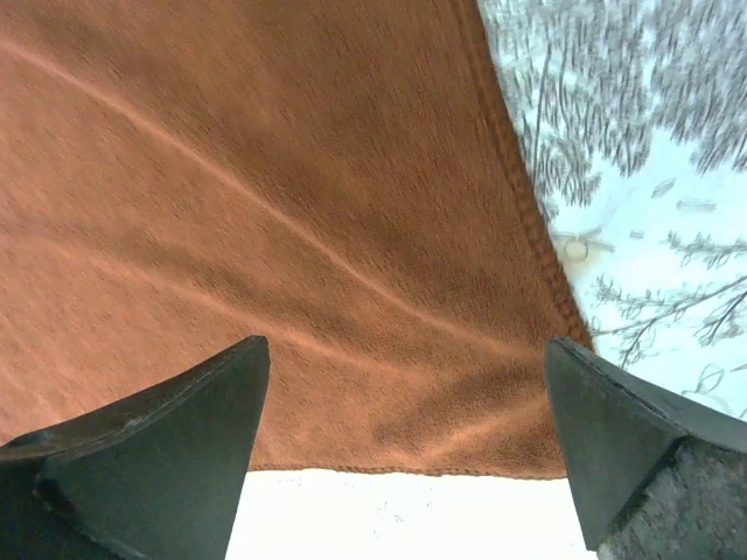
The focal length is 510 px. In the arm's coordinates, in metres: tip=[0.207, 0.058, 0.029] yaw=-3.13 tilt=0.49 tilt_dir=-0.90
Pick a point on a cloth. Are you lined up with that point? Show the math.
Cloth: at (704, 110)
Spot straight below the gripper: (432, 298)
Error right in the image ≈ 0.068 m
Error up in the image ≈ 0.065 m
Image right, in the arm's axes = (cos(yaw), sin(yaw)) = (cos(-3.13), sin(-3.13)) = (-1.000, -0.012)
Image up, in the arm's axes = (-sin(yaw), cos(yaw)) = (0.012, -1.000)
Move = error right × image right + error up × image up = 0.068 × (-1.000, -0.012) + 0.065 × (0.012, -1.000) = (-0.067, -0.066) m
Target = tip + move = (0.207, 0.058) + (-0.067, -0.066) = (0.140, -0.008) m
Length of the move = √((-0.067)² + (-0.066)²) = 0.094 m
Lined up (within 0.02 m)? 0.094 ≥ 0.02, so no
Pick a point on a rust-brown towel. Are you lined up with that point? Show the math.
Rust-brown towel: at (213, 172)
Spot straight below the gripper: (432, 298)
Error right in the image ≈ -0.082 m
Error up in the image ≈ 0.037 m
Image right, in the arm's axes = (cos(yaw), sin(yaw)) = (cos(-3.13), sin(-3.13)) = (-1.000, -0.012)
Image up, in the arm's axes = (-sin(yaw), cos(yaw)) = (0.012, -1.000)
Move = error right × image right + error up × image up = -0.082 × (-1.000, -0.012) + 0.037 × (0.012, -1.000) = (0.082, -0.036) m
Target = tip + move = (0.207, 0.058) + (0.082, -0.036) = (0.289, 0.022) m
Length of the move = √(0.082² + (-0.036)²) = 0.090 m
Lined up (within 0.02 m)? 0.090 ≥ 0.02, so no
